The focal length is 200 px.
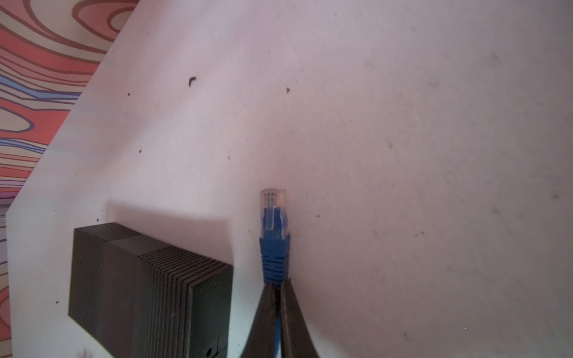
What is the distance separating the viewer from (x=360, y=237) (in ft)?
0.278

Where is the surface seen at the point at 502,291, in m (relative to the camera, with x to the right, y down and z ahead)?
(0.073, 0.034, 0.064)

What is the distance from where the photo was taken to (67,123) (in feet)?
0.820

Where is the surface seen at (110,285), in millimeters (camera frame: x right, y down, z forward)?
(-107, 66, 131)

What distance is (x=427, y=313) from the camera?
7.3 cm

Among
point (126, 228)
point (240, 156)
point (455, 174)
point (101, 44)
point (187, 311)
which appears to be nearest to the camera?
point (455, 174)

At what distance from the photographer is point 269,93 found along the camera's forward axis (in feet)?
0.357

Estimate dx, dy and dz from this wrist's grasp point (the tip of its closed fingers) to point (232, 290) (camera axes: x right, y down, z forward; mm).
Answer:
(-24, 10, 21)

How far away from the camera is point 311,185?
0.314 ft

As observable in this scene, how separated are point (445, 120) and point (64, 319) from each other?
387mm

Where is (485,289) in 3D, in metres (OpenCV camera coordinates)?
(0.070, 0.035, 0.066)

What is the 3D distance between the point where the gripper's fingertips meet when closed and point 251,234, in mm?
29

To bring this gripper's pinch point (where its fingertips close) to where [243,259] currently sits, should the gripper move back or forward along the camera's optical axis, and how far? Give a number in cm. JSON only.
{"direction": "forward", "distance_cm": 1.9}

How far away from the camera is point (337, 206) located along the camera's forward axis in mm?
89

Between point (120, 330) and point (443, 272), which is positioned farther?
point (120, 330)

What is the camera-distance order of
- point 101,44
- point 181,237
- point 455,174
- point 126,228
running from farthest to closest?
point 101,44, point 126,228, point 181,237, point 455,174

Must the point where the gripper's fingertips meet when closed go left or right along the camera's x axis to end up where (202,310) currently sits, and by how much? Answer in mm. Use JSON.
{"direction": "left", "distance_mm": 35}

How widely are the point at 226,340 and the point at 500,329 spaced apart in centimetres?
11.9

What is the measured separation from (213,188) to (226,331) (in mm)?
77

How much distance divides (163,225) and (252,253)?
3.11 inches

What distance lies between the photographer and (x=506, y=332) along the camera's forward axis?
2.50 inches

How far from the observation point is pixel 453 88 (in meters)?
0.072

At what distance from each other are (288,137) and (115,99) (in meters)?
0.190

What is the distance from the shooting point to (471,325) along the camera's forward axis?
0.068 meters

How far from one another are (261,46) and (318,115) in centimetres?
5.2

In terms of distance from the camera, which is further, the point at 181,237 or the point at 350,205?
the point at 181,237

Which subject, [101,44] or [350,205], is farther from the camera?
[101,44]
